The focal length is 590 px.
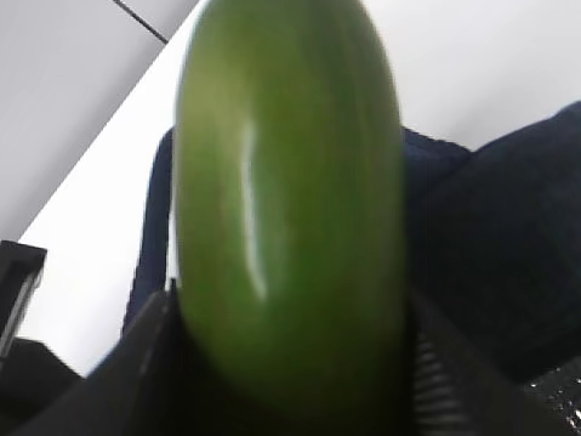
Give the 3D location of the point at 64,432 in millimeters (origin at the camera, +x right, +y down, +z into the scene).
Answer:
(-26, 25, 71)

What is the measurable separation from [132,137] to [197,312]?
553mm

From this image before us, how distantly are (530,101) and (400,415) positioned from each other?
30.9 centimetres

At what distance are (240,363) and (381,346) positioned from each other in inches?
0.83

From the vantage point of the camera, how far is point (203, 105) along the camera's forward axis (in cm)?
8.9

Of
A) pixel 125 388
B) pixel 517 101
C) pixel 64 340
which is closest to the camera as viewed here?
pixel 125 388

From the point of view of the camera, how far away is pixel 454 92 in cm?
39.4

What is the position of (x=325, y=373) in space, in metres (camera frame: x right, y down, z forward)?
(0.005, 0.022, 0.085)

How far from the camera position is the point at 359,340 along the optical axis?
0.086 metres

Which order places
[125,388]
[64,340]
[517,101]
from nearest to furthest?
[125,388]
[517,101]
[64,340]

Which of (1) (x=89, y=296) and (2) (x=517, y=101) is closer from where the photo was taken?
(2) (x=517, y=101)

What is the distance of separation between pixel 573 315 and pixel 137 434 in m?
0.091

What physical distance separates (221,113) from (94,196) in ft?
1.856

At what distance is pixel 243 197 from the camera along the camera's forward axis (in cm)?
8.4

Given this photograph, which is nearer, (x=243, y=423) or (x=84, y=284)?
(x=243, y=423)

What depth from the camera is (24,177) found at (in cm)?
68.9

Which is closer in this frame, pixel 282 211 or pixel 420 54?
pixel 282 211

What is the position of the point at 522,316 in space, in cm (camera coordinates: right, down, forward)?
(4.9, 2.1, 12.6)

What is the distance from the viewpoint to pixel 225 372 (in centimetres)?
8.8

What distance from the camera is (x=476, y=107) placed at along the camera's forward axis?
0.380 metres

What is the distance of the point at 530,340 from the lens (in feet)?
0.417

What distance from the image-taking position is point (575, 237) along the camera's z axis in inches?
4.71
